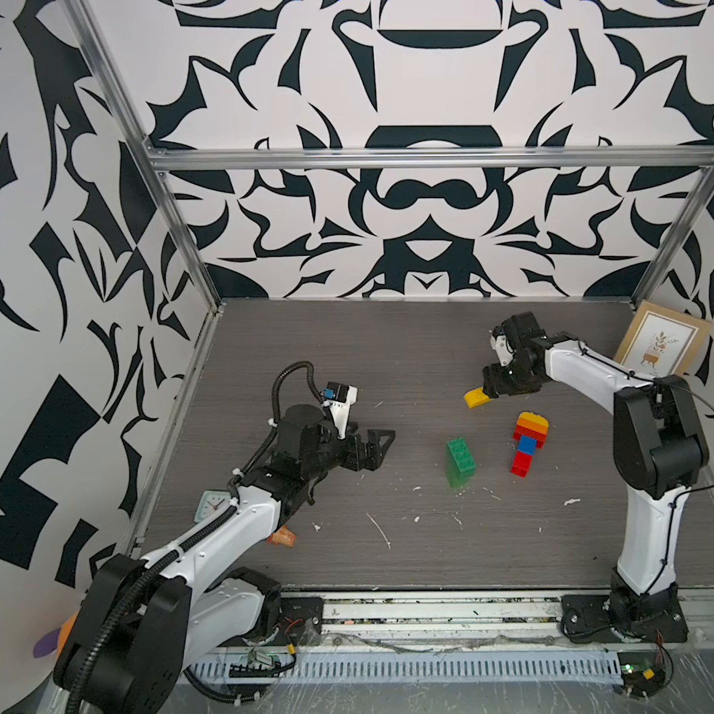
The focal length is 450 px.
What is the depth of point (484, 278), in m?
1.222
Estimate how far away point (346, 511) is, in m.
0.884
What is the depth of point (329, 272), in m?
1.209
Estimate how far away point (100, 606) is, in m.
0.420
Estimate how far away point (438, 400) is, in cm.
103.8
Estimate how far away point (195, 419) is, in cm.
102.9
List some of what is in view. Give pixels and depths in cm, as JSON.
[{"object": "red square lego brick", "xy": [520, 466], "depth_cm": 90.6}, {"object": "blue square lego brick", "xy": [524, 446], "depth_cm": 96.3}, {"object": "small colourful toy figure", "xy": [283, 535], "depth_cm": 82.3}]
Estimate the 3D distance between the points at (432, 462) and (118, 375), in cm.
64.7
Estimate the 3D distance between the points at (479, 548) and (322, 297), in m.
0.766
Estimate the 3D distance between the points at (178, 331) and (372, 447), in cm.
65.4
